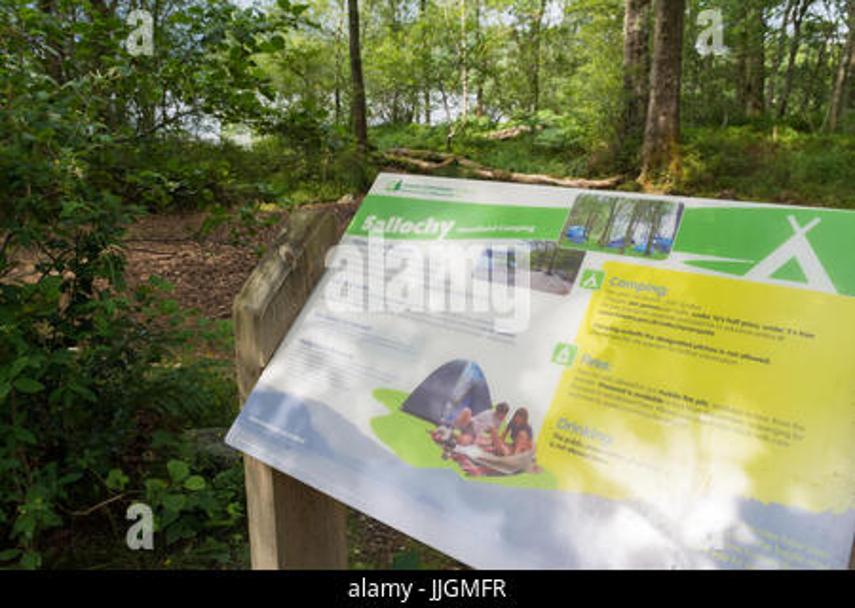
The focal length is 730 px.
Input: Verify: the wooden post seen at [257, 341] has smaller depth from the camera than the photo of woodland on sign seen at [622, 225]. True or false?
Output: False.
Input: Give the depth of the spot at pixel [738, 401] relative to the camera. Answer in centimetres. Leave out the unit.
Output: 77.5
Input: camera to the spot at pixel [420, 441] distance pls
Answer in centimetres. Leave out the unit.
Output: 91.5
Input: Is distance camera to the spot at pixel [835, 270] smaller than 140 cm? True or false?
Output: True.
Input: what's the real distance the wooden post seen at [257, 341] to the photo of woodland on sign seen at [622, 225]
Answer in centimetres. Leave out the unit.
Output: 55.5
